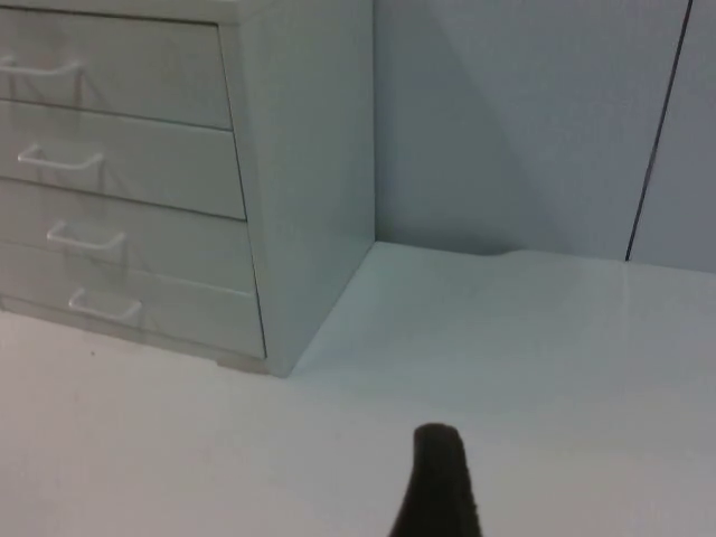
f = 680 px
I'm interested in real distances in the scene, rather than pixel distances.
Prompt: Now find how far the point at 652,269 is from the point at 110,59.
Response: Roughly 0.600 m.

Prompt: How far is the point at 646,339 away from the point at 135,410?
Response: Roughly 0.490 m.

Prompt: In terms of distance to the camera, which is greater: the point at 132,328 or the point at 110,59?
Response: The point at 132,328.

